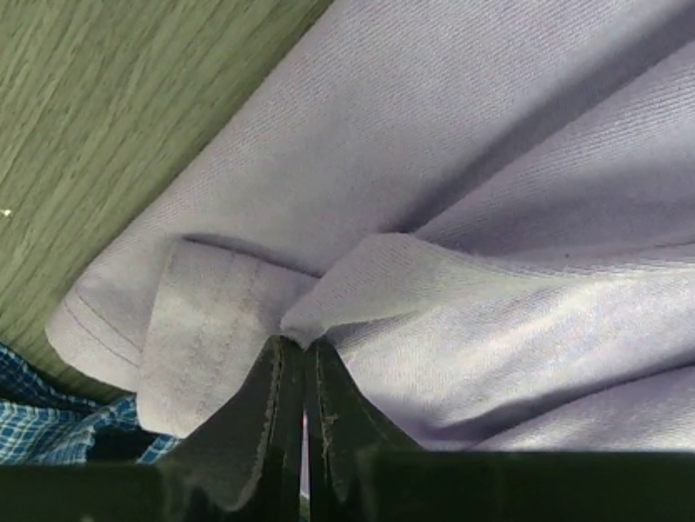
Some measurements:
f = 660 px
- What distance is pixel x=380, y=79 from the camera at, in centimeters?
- About 11.7 cm.
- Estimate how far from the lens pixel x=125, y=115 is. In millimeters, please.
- It's roughly 134 mm from the lens.
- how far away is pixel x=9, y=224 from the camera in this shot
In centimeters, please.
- 16.5 cm or so.
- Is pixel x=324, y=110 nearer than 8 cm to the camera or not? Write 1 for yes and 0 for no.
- 0
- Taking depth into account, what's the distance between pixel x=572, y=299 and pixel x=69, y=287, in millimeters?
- Just about 132 mm.
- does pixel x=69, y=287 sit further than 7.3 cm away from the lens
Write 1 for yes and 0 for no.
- 1
